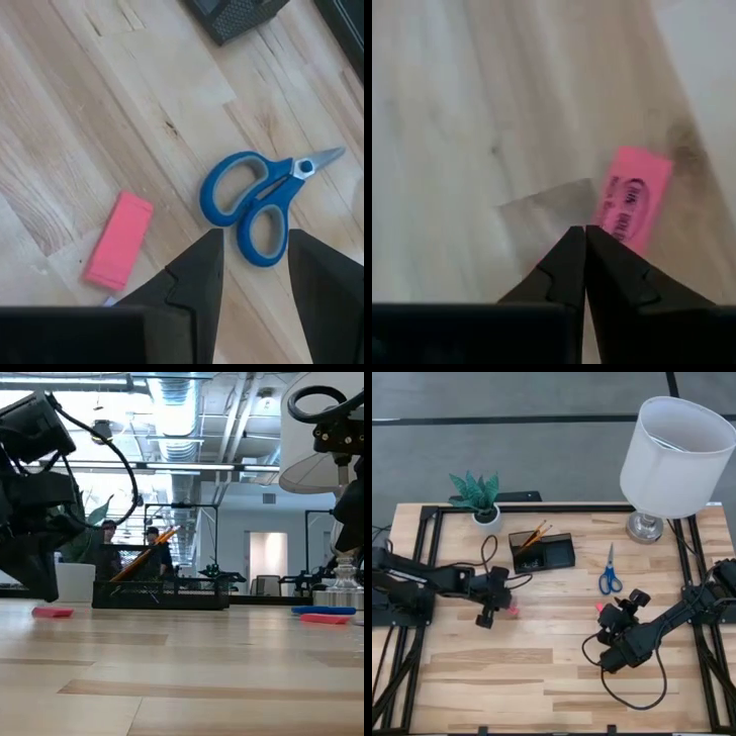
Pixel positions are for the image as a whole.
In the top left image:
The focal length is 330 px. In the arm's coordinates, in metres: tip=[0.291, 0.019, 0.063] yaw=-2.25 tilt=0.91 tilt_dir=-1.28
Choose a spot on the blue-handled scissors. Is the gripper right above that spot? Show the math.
Blue-handled scissors: at (260, 197)
Where the gripper would land: (149, 263)
Offset right in the picture ≈ 0.077 m
Offset up in the picture ≈ 0.051 m
Picture right, in the arm's axes = (cos(yaw), sin(yaw)) = (cos(-2.25), sin(-2.25)) = (-0.628, -0.778)
Picture up, in the arm's axes = (-sin(yaw), cos(yaw)) = (0.778, -0.628)
Move = offset right · picture right + offset up · picture up = 0.077 · (-0.628, -0.778) + 0.051 · (0.778, -0.628) = (-0.009, -0.092) m
Goal = tip + move = (0.291, 0.019) + (-0.009, -0.092) = (0.282, -0.073) m
Distance to move = √((-0.009)² + (-0.092)²) = 0.092 m
Lined up (within 0.02 m)? 0.092 ≥ 0.02, so no
